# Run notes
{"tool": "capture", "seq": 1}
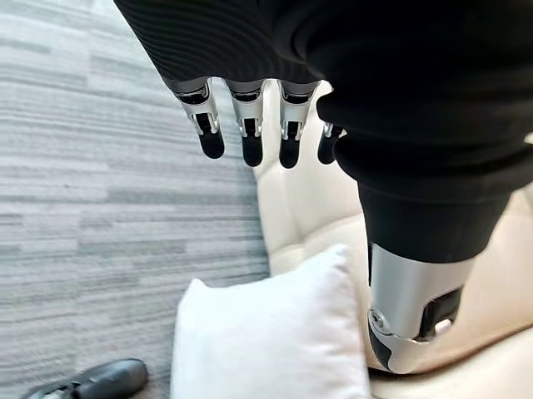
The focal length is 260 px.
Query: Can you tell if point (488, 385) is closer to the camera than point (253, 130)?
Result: nope
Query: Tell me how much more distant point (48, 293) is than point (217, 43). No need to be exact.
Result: 40 centimetres
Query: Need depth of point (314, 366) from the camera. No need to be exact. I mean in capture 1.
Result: 30 centimetres
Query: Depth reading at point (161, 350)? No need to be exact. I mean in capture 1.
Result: 52 centimetres
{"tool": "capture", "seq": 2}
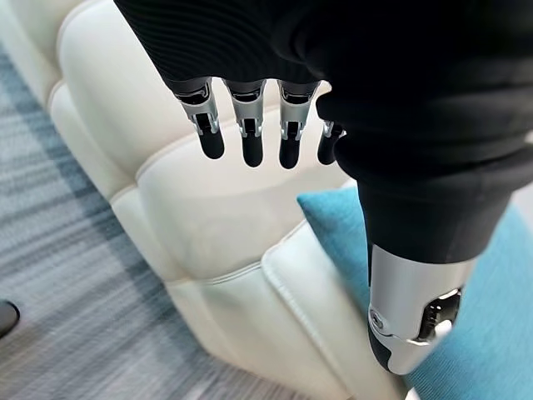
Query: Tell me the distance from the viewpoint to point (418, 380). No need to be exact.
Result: 25 centimetres
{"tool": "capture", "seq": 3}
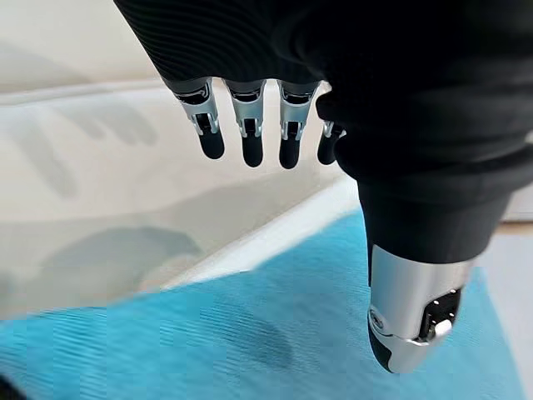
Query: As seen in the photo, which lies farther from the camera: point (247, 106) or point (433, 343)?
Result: point (247, 106)
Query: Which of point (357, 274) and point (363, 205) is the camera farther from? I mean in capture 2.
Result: point (357, 274)
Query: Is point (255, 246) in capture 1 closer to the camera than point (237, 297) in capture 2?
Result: nope
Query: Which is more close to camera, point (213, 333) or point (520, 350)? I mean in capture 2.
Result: point (520, 350)
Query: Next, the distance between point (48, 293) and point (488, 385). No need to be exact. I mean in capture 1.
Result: 71 centimetres
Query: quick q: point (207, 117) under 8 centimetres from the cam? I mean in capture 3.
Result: nope
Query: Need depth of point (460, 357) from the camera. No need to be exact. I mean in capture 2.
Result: 21 centimetres
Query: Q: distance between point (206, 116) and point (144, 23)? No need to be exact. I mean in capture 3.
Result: 8 centimetres
